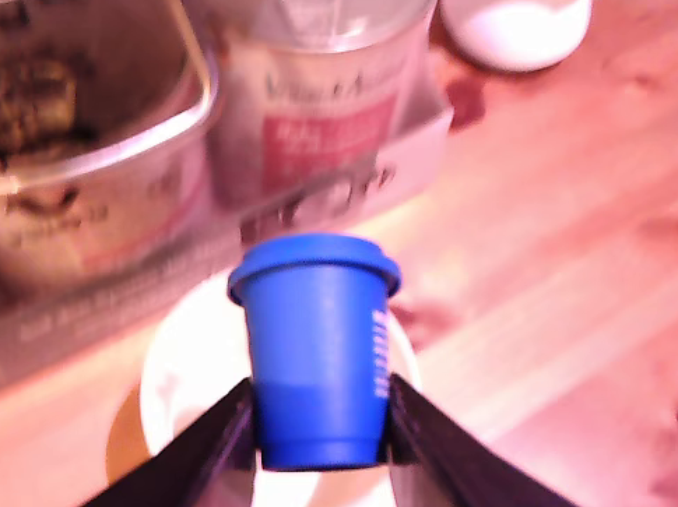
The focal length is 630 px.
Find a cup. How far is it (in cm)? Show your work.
Pixel: (312, 292)
Endpoints: (314, 233), (314, 469)
Size in pixels = 469 - 233 = 236 px
True size ≈ 4.1 cm
Distance from the camera = focal length × true size / size in pixels = 630 × 4.1 / 236 = 10.9 cm
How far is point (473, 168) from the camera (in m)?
0.333
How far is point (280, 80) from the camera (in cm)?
21.9
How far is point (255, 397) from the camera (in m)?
0.121
